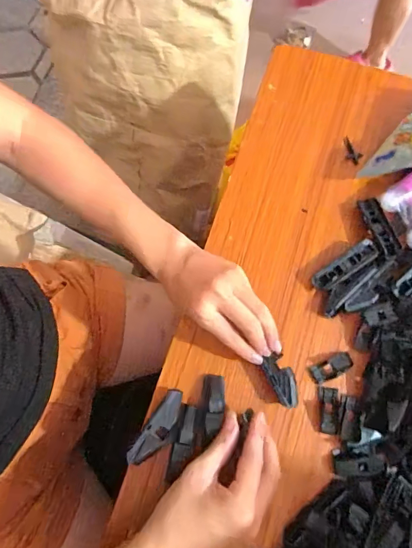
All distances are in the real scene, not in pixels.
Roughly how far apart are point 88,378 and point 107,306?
0.104m

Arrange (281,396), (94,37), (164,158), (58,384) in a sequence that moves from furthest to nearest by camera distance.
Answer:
(164,158) → (94,37) → (58,384) → (281,396)

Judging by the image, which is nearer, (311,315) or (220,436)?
(220,436)

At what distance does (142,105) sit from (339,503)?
2.068 ft

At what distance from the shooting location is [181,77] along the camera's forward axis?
63.5 centimetres

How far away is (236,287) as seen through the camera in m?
0.341

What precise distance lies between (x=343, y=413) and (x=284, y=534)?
0.115 m

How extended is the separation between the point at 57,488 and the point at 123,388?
169 mm

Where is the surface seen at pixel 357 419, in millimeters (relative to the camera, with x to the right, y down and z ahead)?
(139, 134, 369)

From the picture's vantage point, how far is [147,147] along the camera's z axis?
763mm

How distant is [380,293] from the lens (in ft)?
1.292

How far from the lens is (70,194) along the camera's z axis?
37.0 cm

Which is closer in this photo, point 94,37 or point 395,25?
point 94,37

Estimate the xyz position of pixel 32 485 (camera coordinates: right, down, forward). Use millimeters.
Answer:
(-194, 236, 450)

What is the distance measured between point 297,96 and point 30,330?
0.416 meters

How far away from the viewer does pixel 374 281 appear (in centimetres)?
39.7

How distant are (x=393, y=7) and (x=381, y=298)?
0.967 metres

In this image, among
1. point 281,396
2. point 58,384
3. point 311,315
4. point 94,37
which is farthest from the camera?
point 94,37

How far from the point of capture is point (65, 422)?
48.1 centimetres

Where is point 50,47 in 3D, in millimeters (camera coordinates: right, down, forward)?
(-526, -768, 1359)

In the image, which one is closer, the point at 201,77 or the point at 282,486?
the point at 282,486

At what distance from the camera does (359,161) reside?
0.458 meters

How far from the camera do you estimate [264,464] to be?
31.8cm
